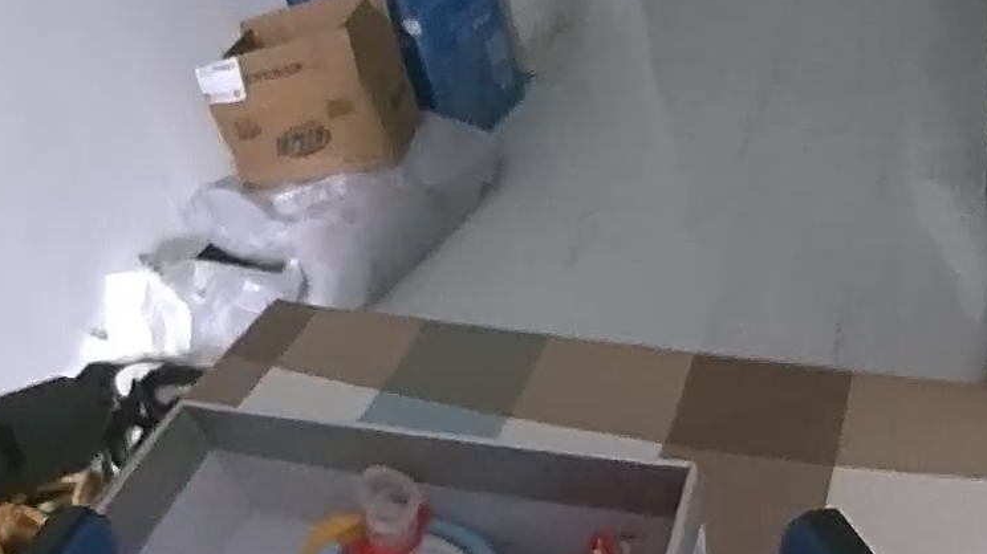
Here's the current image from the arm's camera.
Q1. To drop the box seen at (308, 97) out of the shot soonest, which way should the camera pan, right or left?
A1. right

Q2. Would you need to subtract from the box seen at (308, 97)'s x-coordinate to reach the centre's x?
A2. no

